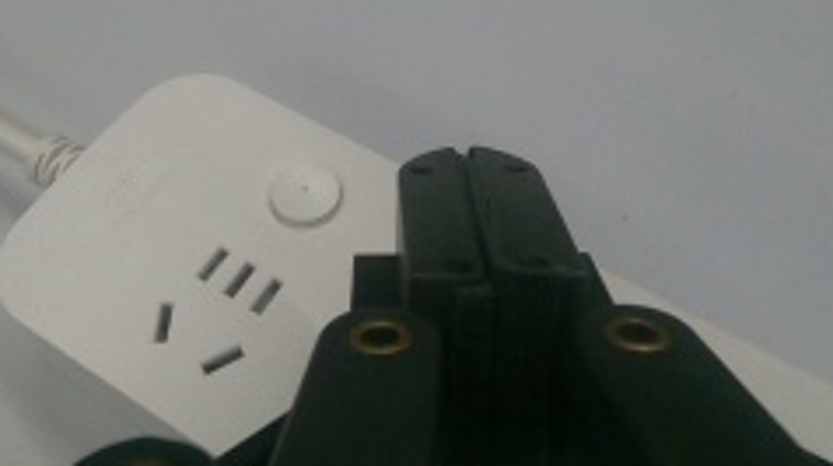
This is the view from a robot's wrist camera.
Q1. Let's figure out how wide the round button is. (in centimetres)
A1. roughly 1.4 cm

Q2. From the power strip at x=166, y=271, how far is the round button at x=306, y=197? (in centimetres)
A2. roughly 3.1 cm

